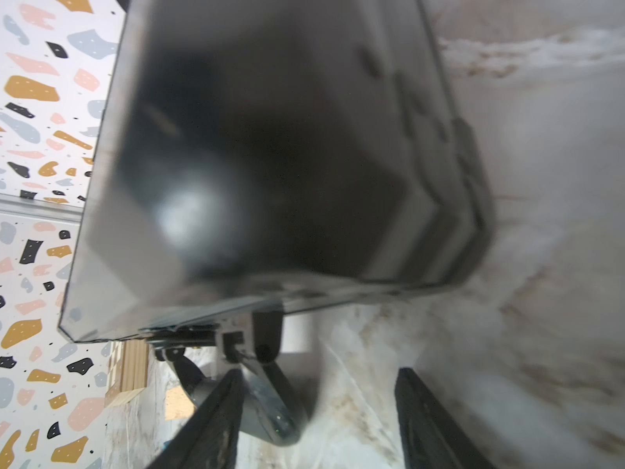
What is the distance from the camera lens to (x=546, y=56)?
8.3 centimetres

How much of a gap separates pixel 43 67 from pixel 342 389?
500 millimetres

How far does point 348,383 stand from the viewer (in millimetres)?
123

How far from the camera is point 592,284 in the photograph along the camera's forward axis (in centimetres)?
6.8

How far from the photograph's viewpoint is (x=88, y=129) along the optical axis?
445mm

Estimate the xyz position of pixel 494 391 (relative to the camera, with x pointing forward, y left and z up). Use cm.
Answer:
(8.1, -5.8, -4.6)

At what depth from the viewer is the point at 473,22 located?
10.4 centimetres

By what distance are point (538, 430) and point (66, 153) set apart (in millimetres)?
685

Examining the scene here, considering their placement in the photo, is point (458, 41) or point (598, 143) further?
point (458, 41)

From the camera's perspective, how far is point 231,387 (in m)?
0.084

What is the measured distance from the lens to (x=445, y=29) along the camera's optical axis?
11.2 centimetres

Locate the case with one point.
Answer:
(275, 142)

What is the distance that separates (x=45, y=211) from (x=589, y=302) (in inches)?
35.04

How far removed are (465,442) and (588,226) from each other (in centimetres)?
6.3

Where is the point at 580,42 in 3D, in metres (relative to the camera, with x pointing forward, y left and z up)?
(0.078, -0.082, 0.055)

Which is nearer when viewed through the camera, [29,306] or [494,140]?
[494,140]

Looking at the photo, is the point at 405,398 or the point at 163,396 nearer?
the point at 405,398

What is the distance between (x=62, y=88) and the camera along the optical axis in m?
0.374
